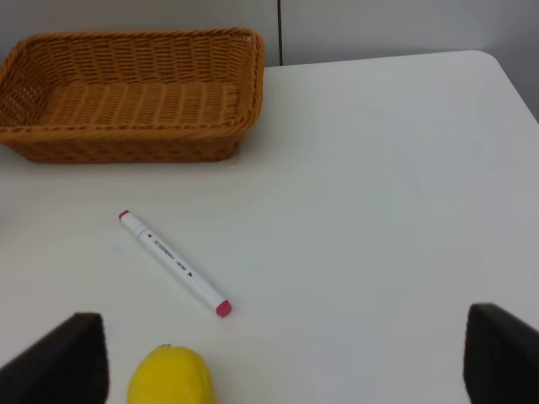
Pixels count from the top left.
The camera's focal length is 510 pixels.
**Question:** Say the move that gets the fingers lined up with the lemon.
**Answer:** Left 68 millimeters, down 159 millimeters

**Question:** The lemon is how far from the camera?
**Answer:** 334 millimeters

